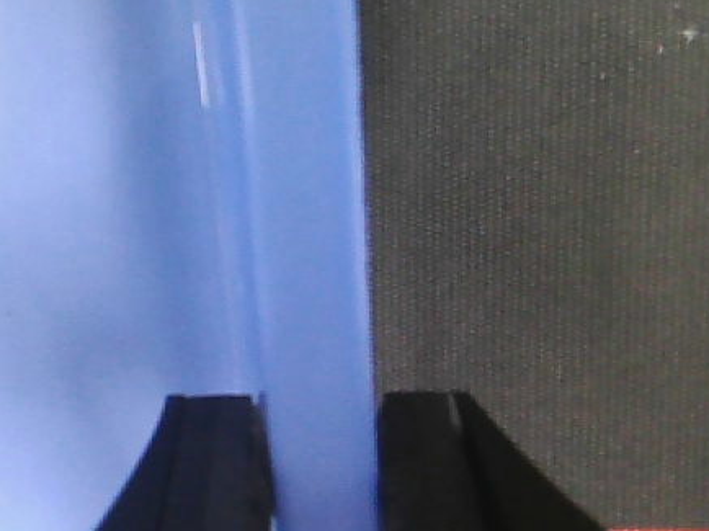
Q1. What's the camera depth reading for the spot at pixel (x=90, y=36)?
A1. Roughly 13.6cm.

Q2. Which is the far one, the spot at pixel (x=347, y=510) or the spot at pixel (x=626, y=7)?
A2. The spot at pixel (x=626, y=7).

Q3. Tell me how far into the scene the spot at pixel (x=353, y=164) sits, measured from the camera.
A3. Roughly 9.2cm.

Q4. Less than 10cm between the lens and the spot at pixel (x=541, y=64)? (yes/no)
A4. No.

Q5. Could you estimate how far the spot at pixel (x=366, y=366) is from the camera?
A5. Roughly 9.9cm.

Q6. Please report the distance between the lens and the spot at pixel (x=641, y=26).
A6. Roughly 20.0cm.

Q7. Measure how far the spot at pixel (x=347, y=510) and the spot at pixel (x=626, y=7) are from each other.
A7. Roughly 14.9cm.

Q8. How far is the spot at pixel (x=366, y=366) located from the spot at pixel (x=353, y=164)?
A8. Roughly 2.5cm.

